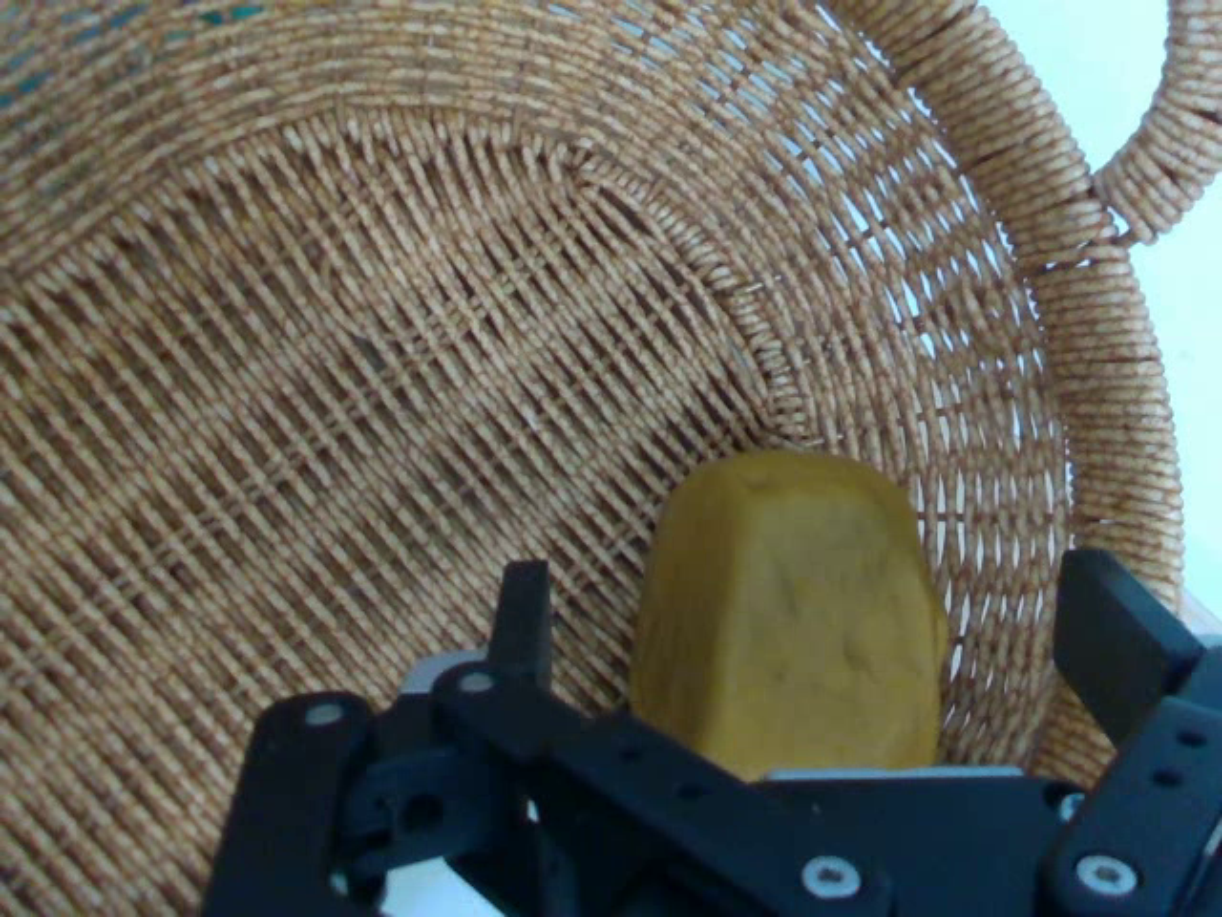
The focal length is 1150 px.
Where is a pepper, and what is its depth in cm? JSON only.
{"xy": [793, 619], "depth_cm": 21.4}
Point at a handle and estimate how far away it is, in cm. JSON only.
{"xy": [1144, 153], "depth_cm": 21.6}
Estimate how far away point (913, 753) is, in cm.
21.7
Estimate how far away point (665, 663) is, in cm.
23.7
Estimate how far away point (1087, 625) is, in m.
0.17
